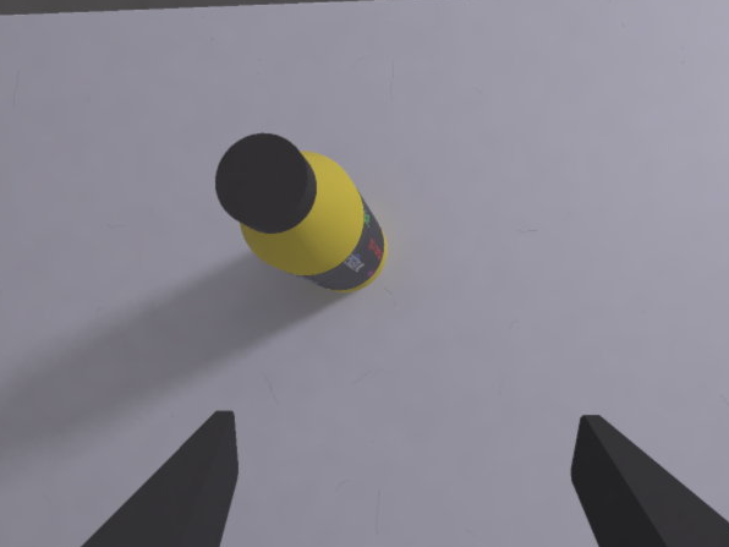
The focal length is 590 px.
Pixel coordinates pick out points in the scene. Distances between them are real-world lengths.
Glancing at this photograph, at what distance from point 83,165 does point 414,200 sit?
202mm

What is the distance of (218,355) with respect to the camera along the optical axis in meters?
0.333

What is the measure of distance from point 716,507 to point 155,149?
1.179 ft

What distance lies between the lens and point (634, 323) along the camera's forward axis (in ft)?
0.990

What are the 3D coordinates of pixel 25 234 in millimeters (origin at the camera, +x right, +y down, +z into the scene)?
(-206, -24, 359)

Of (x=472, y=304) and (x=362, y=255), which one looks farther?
(x=472, y=304)

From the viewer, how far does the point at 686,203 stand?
30.5cm

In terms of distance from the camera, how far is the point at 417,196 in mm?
326

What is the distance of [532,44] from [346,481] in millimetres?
262

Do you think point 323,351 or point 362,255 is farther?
point 323,351

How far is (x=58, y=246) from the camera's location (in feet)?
1.164

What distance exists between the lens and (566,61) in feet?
1.057

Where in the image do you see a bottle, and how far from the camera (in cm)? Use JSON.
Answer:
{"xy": [301, 213], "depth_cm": 18.8}

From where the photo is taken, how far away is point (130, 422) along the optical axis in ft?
1.102

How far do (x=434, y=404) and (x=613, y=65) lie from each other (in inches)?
8.23

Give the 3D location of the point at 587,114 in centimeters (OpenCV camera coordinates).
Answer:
(12.2, -8.7, 31.7)

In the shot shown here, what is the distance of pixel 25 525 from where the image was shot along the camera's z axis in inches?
13.31
